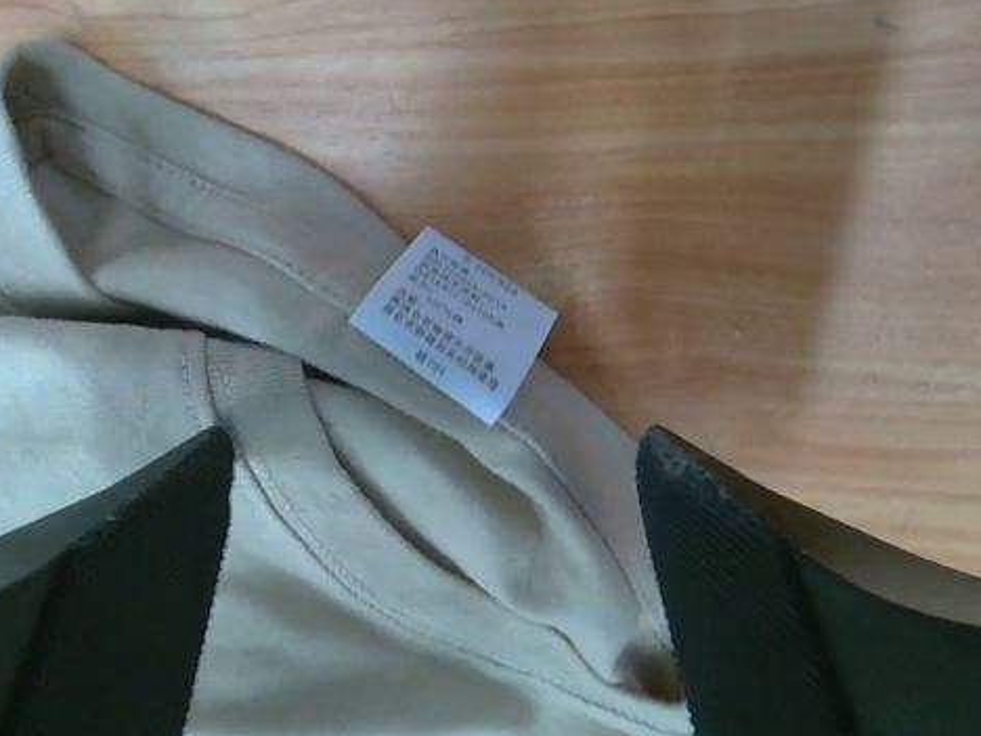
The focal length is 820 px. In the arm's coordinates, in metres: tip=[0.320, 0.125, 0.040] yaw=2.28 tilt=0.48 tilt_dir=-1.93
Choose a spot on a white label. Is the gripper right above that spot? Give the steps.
White label: pixel (443, 309)
Spot straight below the gripper: (444, 439)
Offset right in the picture ≈ -0.001 m
Offset up in the picture ≈ 0.025 m
Picture right, in the arm's axes = (cos(yaw), sin(yaw)) = (cos(2.28), sin(2.28)) = (-0.651, 0.759)
Picture up, in the arm's axes = (-sin(yaw), cos(yaw)) = (-0.759, -0.651)
Move = offset right × picture right + offset up × picture up = -0.001 × (-0.651, 0.759) + 0.025 × (-0.759, -0.651) = (-0.018, -0.017) m
Goal = tip + move = (0.320, 0.125) + (-0.018, -0.017) = (0.302, 0.108) m
Distance to move = √((-0.018)² + (-0.017)²) = 0.025 m
Lined up (within 0.02 m)? 0.025 ≥ 0.02, so no
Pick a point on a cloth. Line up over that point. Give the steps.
Cloth: pixel (439, 665)
Spot straight below the gripper: (444, 439)
Offset right in the picture ≈ -0.001 m
Offset up in the picture ≈ -0.058 m
Picture right, in the arm's axes = (cos(yaw), sin(yaw)) = (cos(2.28), sin(2.28)) = (-0.651, 0.759)
Picture up, in the arm's axes = (-sin(yaw), cos(yaw)) = (-0.759, -0.651)
Move = offset right × picture right + offset up × picture up = -0.001 × (-0.651, 0.759) + (-0.058) × (-0.759, -0.651) = (0.045, 0.037) m
Goal = tip + move = (0.320, 0.125) + (0.045, 0.037) = (0.365, 0.162) m
Distance to move = √(0.045² + 0.037²) = 0.058 m
Already lined up (within 0.02 m)? 0.058 ≥ 0.02, so no
